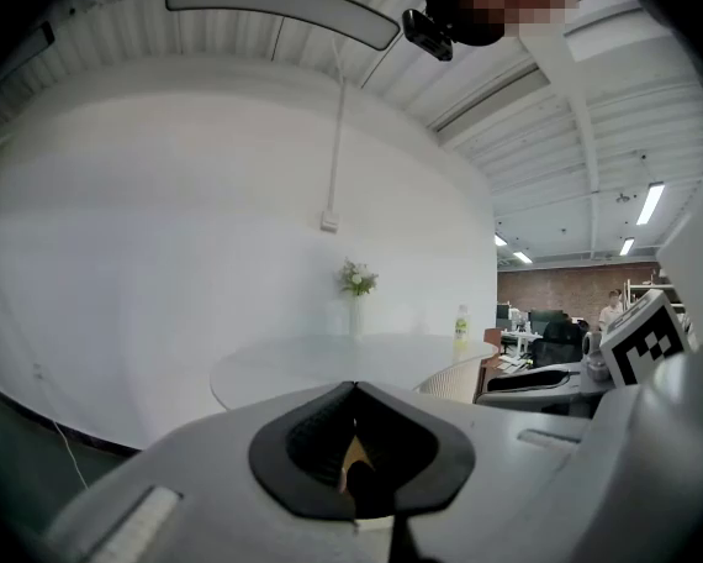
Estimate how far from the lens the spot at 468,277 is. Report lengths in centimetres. 144.7 centimetres
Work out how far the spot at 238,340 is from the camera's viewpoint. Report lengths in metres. 0.716 metres
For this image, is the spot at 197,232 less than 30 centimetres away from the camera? no
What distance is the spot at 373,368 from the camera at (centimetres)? 50.8 centimetres
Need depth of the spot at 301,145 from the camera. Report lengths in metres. 0.884 metres
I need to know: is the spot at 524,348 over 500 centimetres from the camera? no
